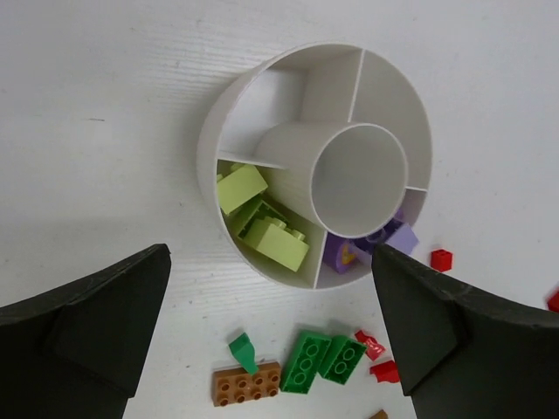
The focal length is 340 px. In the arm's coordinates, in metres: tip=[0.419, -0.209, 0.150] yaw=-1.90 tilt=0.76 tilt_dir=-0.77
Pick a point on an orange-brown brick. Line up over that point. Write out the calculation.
Orange-brown brick: at (236, 386)
Where the gripper would land: (225, 213)
Offset right in the image ≈ 0.015 m
Offset up in the image ≈ -0.176 m
Image right, in the arm's axes = (cos(yaw), sin(yaw)) = (cos(-1.90), sin(-1.90)) = (-0.323, -0.946)
Image up, in the arm's axes = (-sin(yaw), cos(yaw)) = (0.946, -0.323)
Move = offset right × image right + offset up × image up = 0.015 × (-0.323, -0.946) + (-0.176) × (0.946, -0.323) = (-0.171, 0.043) m
Target = tip + move = (0.419, -0.209) + (-0.171, 0.043) = (0.248, -0.166) m
Length of the move = √((-0.171)² + 0.043²) = 0.176 m
Already lined up (within 0.02 m)? 0.176 ≥ 0.02, so no
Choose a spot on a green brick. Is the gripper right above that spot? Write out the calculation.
Green brick: at (309, 351)
Where the gripper would land: (225, 213)
Offset right in the image ≈ 0.090 m
Offset up in the image ≈ -0.159 m
Image right, in the arm's axes = (cos(yaw), sin(yaw)) = (cos(-1.90), sin(-1.90)) = (-0.323, -0.946)
Image up, in the arm's axes = (-sin(yaw), cos(yaw)) = (0.946, -0.323)
Move = offset right × image right + offset up × image up = 0.090 × (-0.323, -0.946) + (-0.159) × (0.946, -0.323) = (-0.179, -0.034) m
Target = tip + move = (0.419, -0.209) + (-0.179, -0.034) = (0.240, -0.243) m
Length of the move = √((-0.179)² + (-0.034)²) = 0.182 m
Lined up (within 0.02 m)? 0.182 ≥ 0.02, so no
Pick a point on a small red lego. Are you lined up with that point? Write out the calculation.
Small red lego: at (441, 257)
Where the gripper would land: (225, 213)
Offset right in the image ≈ 0.247 m
Offset up in the image ≈ -0.080 m
Image right, in the arm's axes = (cos(yaw), sin(yaw)) = (cos(-1.90), sin(-1.90)) = (-0.323, -0.946)
Image up, in the arm's axes = (-sin(yaw), cos(yaw)) = (0.946, -0.323)
Move = offset right × image right + offset up × image up = 0.247 × (-0.323, -0.946) + (-0.080) × (0.946, -0.323) = (-0.155, -0.208) m
Target = tip + move = (0.419, -0.209) + (-0.155, -0.208) = (0.264, -0.417) m
Length of the move = √((-0.155)² + (-0.208)²) = 0.259 m
Lined up (within 0.02 m)? 0.259 ≥ 0.02, so no
